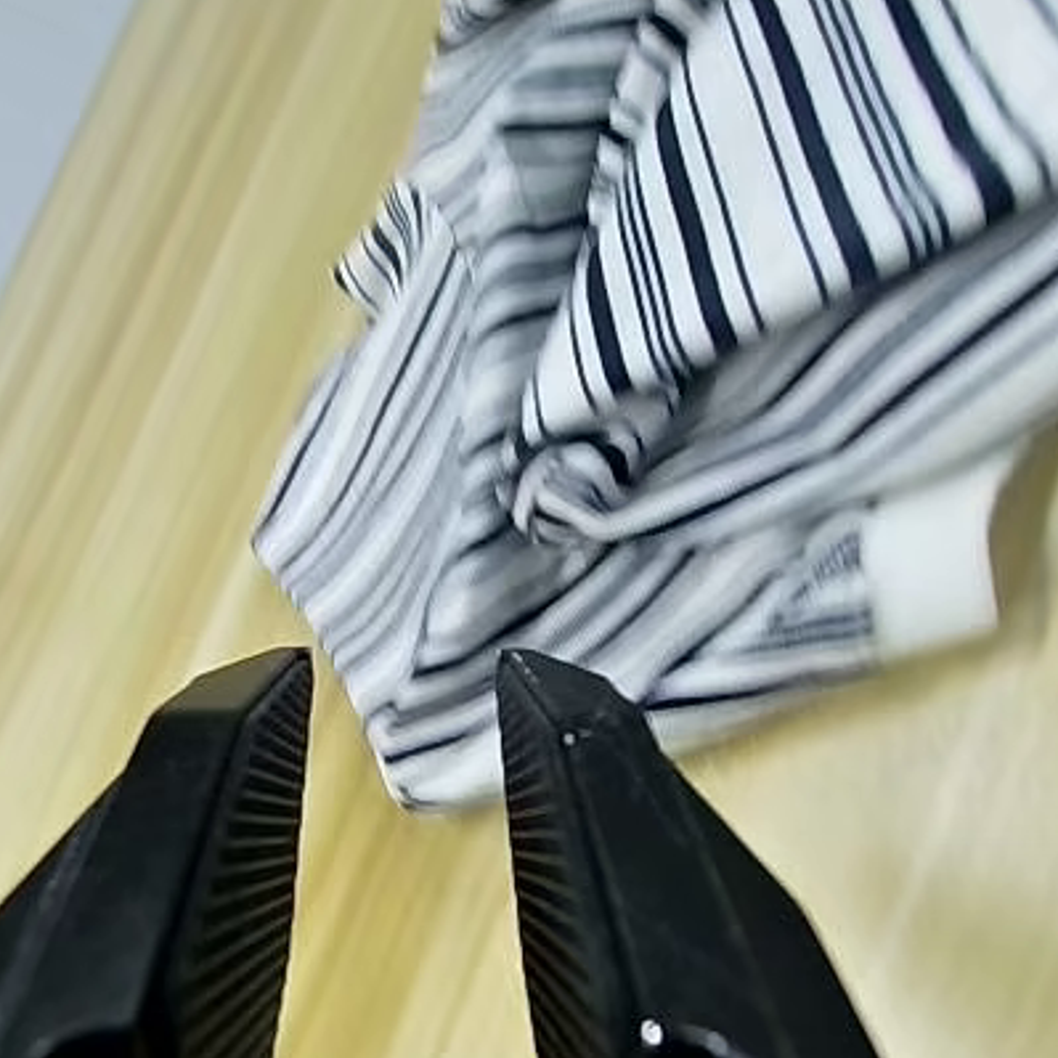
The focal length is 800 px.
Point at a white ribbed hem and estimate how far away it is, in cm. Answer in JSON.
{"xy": [924, 534], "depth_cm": 11.7}
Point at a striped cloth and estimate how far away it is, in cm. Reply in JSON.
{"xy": [733, 269], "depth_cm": 13.2}
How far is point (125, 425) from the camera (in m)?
0.413
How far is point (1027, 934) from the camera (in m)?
0.103
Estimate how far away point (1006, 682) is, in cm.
11.3
